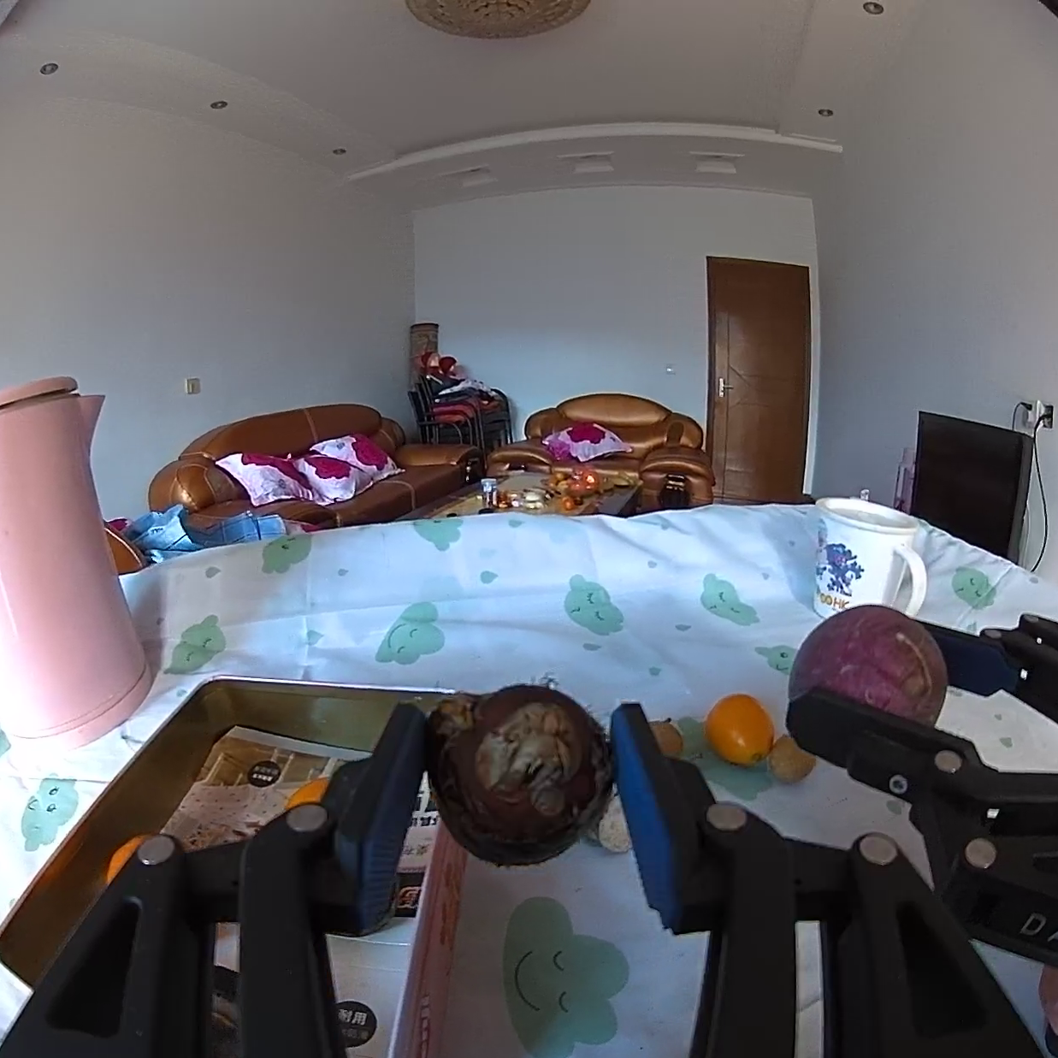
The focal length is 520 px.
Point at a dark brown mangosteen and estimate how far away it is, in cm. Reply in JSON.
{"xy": [522, 779], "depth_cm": 10.0}
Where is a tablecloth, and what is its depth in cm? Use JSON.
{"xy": [499, 600], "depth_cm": 41.3}
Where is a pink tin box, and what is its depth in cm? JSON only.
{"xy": [129, 814], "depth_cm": 16.8}
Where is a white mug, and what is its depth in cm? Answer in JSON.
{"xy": [860, 569], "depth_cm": 35.7}
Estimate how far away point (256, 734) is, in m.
0.258
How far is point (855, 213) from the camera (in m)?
2.206
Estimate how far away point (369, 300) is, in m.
3.650
